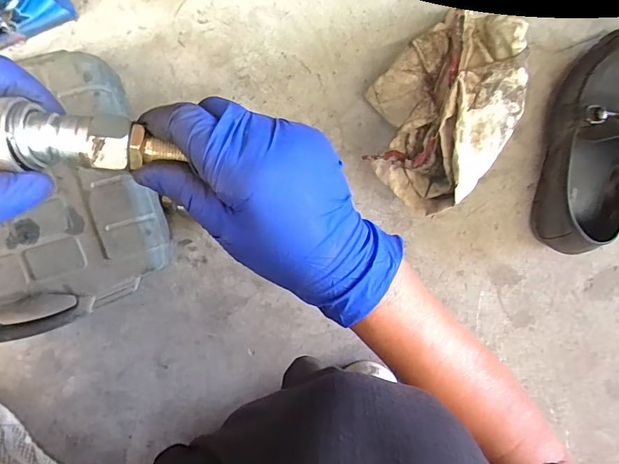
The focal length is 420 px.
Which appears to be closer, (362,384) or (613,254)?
(362,384)

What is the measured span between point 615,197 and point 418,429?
451 millimetres

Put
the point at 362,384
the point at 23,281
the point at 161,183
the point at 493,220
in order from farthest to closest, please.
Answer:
the point at 493,220, the point at 23,281, the point at 161,183, the point at 362,384

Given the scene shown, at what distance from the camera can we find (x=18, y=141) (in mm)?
206

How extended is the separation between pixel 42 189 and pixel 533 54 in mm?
520

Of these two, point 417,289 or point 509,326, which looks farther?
point 509,326

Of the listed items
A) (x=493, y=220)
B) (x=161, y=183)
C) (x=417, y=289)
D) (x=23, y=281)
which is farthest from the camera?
(x=493, y=220)

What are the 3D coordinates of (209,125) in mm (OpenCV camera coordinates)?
(-48, -51, 206)

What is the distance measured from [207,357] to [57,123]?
1.241 ft

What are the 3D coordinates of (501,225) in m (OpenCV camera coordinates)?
(0.242, -0.008, 0.516)

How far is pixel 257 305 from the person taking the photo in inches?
20.55

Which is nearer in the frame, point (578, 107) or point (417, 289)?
point (417, 289)

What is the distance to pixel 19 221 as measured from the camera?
431 millimetres

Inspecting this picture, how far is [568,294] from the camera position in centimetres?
52.9

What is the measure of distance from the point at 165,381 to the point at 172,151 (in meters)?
0.395

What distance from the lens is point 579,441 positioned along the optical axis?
1.771ft

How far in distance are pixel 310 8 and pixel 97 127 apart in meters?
0.350

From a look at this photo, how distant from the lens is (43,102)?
0.222 metres

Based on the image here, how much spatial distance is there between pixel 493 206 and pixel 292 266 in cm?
38.0

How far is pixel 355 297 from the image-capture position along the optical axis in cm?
22.9

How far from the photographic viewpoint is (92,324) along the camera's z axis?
517 millimetres

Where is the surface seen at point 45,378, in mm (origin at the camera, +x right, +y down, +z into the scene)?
(-316, 177, 524)

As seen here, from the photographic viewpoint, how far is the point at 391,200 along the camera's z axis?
507 millimetres
